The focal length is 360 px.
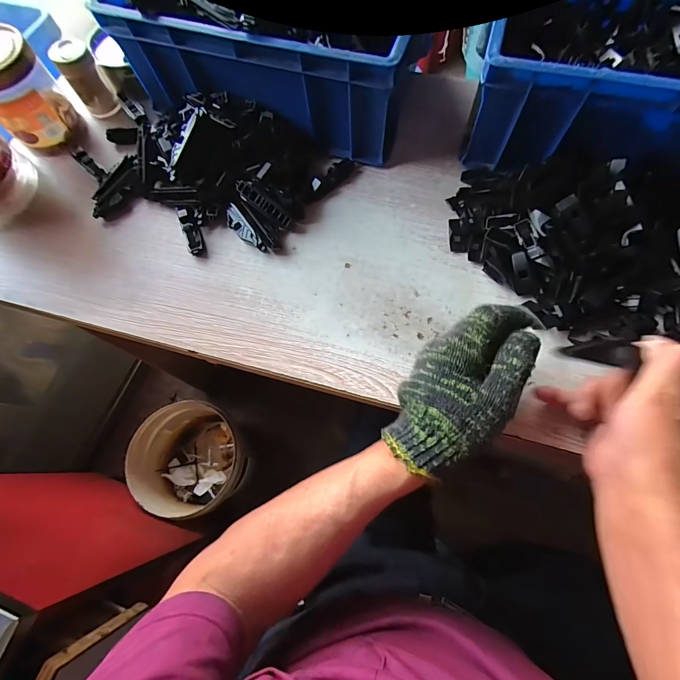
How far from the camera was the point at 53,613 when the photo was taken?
0.39 metres

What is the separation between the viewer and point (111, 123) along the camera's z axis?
1.694ft

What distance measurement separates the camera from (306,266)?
16.01 inches

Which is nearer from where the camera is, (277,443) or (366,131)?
(366,131)

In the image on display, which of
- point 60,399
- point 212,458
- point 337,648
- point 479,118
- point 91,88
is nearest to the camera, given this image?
point 337,648

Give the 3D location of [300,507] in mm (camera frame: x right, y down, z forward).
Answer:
(-33, 141, 303)

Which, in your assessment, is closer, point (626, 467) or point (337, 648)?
point (626, 467)

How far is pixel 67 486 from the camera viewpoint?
2.235 ft

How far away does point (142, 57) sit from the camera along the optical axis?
40.9 centimetres

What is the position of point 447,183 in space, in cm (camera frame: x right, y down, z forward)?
(12.9, -18.9, 43.3)

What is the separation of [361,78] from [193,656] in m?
0.48

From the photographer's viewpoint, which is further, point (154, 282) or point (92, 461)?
point (92, 461)

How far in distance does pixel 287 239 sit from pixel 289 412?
2.622 ft

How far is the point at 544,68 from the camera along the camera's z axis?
0.31m

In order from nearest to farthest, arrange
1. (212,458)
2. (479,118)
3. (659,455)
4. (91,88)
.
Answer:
(659,455) → (479,118) → (91,88) → (212,458)

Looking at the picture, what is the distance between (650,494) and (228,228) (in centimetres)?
45.1

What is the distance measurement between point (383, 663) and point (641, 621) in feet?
0.60

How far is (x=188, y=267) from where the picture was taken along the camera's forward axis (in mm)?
412

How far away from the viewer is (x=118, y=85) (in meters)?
0.49

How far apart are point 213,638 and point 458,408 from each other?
9.22 inches

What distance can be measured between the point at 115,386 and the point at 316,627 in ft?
3.22

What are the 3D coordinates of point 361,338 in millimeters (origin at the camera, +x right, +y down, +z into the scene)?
(22, -1, 374)

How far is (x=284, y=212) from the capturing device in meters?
0.41
